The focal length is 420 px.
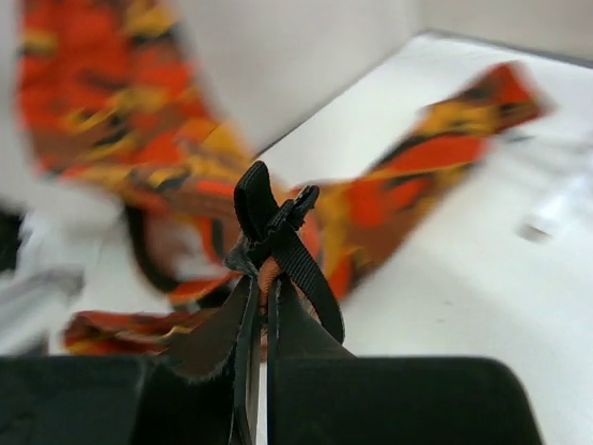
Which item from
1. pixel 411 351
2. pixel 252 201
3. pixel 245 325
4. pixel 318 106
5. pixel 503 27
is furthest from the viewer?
pixel 318 106

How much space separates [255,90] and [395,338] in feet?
1.86

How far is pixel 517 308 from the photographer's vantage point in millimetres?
523

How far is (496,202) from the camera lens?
24.70 inches

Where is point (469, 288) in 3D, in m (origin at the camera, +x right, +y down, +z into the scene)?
(0.228, 0.087, 0.561)

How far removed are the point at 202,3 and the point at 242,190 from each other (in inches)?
28.05

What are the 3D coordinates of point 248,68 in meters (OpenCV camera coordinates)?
(-0.095, -0.303, 0.831)

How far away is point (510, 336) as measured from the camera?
506 millimetres

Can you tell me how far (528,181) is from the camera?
2.065ft

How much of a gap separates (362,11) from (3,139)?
72.2cm

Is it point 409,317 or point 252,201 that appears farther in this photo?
point 409,317

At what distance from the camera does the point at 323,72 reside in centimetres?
92.7

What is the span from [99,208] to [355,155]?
504mm

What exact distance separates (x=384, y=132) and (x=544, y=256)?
372 millimetres

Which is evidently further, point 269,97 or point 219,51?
point 269,97

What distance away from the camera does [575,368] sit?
46.2cm

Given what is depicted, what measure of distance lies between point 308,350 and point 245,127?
2.808 ft

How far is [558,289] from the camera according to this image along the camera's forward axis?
1.708 ft

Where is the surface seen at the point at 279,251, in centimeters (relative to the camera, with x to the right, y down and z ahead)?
(-0.6, 1.0, 13.8)

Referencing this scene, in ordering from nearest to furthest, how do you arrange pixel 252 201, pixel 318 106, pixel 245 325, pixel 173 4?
pixel 245 325 → pixel 252 201 → pixel 173 4 → pixel 318 106

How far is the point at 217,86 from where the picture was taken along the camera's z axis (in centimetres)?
81.6

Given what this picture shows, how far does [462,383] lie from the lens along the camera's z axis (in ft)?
0.11

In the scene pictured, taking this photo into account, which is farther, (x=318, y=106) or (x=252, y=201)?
(x=318, y=106)
